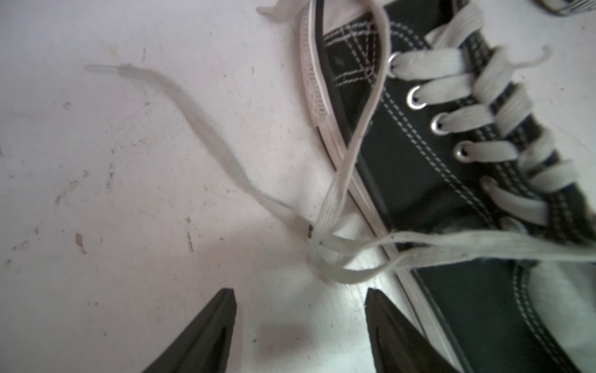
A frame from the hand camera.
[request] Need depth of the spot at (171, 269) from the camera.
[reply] Estimated at 11.2 cm.
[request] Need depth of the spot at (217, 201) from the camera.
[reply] Estimated at 11.6 cm.
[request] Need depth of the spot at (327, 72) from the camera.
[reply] Estimated at 9.9 cm.
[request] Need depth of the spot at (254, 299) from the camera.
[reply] Estimated at 11.4 cm.
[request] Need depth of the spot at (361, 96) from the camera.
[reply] Estimated at 9.6 cm.
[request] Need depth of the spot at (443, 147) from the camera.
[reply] Estimated at 9.5 cm.
